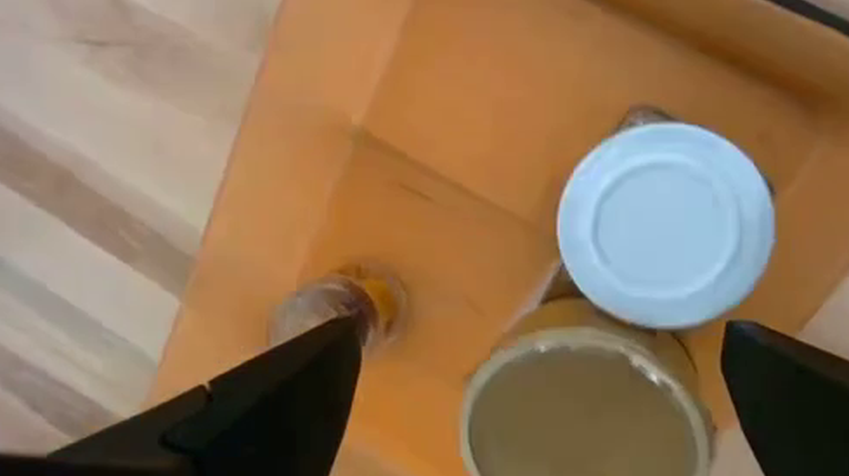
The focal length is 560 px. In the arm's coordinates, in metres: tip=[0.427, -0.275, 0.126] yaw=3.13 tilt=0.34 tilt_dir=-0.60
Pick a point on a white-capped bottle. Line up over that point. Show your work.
White-capped bottle: pixel (666, 227)
Spot straight below the gripper: (564, 308)
Offset right in the image: about 0.022 m
Offset up in the image: about 0.020 m
Image right, in the arm's axes = (cos(yaw), sin(yaw)) = (cos(3.13), sin(3.13)) = (-1.000, 0.012)
Image up, in the arm's axes = (-sin(yaw), cos(yaw)) = (-0.012, -1.000)
Move = offset right * image right + offset up * image up = 0.022 * (-1.000, 0.012) + 0.020 * (-0.012, -1.000) = (-0.022, -0.020) m
Goal = tip + move = (0.427, -0.275) + (-0.022, -0.020) = (0.405, -0.295) m
Length of the move = sqrt((-0.022)^2 + (-0.020)^2) = 0.030 m
Already lined up (within 0.02 m)? 0.030 >= 0.02, so no
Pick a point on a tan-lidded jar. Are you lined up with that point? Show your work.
Tan-lidded jar: pixel (588, 430)
Spot straight below the gripper: (564, 308)
Offset right in the image: about 0.007 m
Offset up in the image: about -0.028 m
Image right, in the arm's axes = (cos(yaw), sin(yaw)) = (cos(3.13), sin(3.13)) = (-1.000, 0.012)
Image up, in the arm's axes = (-sin(yaw), cos(yaw)) = (-0.012, -1.000)
Move = offset right * image right + offset up * image up = 0.007 * (-1.000, 0.012) + (-0.028) * (-0.012, -1.000) = (-0.007, 0.028) m
Goal = tip + move = (0.427, -0.275) + (-0.007, 0.028) = (0.420, -0.247) m
Length of the move = sqrt((-0.007)^2 + 0.028^2) = 0.029 m
Lined up (within 0.02 m)? 0.029 >= 0.02, so no
